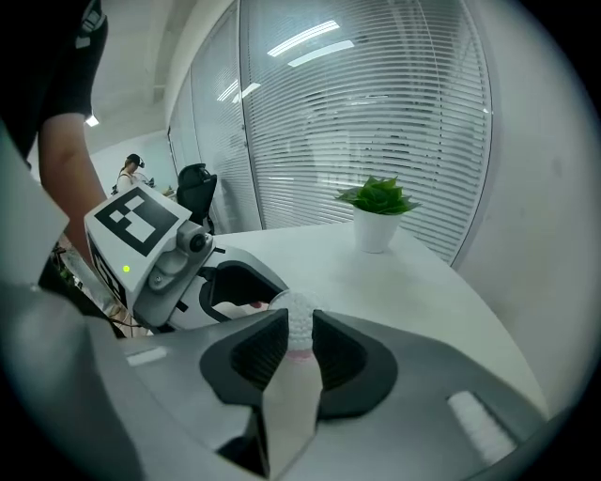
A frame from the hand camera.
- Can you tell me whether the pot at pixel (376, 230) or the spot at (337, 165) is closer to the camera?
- The pot at pixel (376, 230)
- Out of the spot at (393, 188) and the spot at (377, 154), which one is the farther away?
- The spot at (377, 154)
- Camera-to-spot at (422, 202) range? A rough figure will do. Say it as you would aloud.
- Thirty-six centimetres
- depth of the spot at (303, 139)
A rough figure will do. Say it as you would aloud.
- Fifty-two centimetres
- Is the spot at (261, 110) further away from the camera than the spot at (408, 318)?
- Yep
